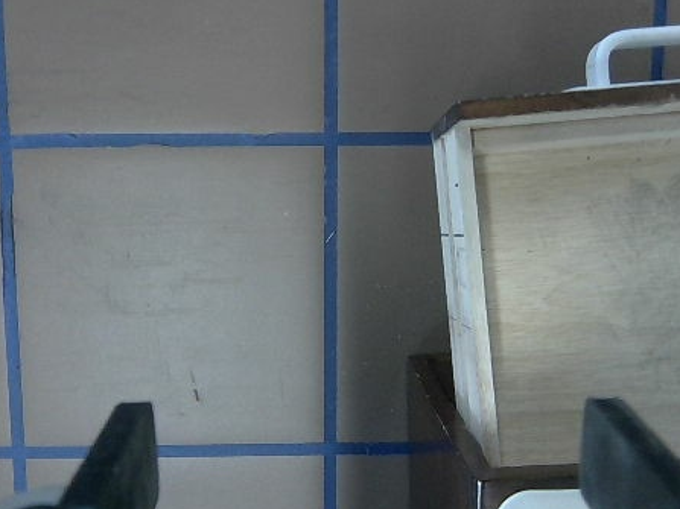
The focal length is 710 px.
more distant: point (595,496) or point (280,169) = point (280,169)
sensor-to-point (645,22) distance (centimetres) = 51.9
greater camera distance (point (670,131), point (175,441)) = point (175,441)
direct distance point (175,441)–point (645,22) (centimetres) = 46.7
point (274,415) camera distance (centimetres) = 54.3
estimated depth of point (382,23) (centimetres) = 50.9
